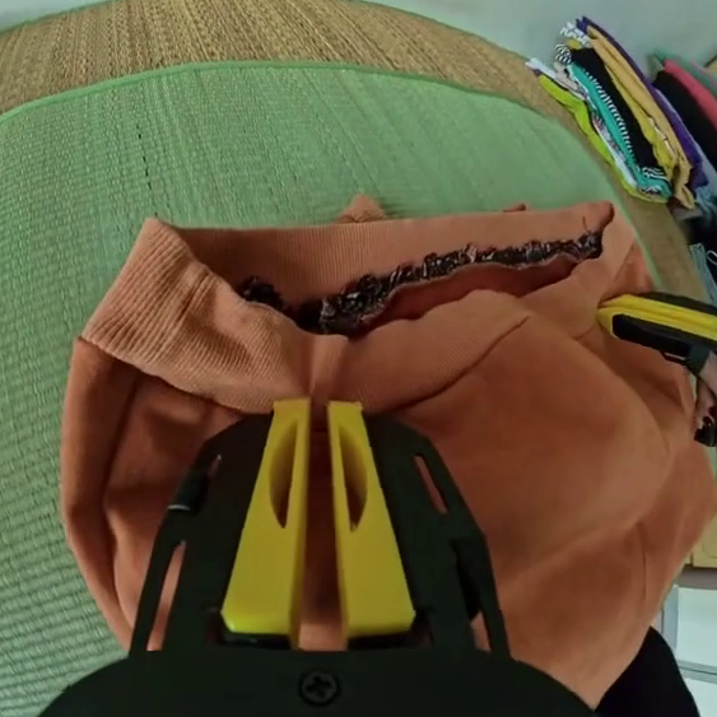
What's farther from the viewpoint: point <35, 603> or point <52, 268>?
point <52, 268>
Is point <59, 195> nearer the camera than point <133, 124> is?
Yes.
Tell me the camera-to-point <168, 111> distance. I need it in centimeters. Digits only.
30.4
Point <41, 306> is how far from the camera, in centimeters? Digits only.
21.0
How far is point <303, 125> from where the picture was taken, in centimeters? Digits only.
35.8
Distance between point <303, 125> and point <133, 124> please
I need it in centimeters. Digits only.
18.0
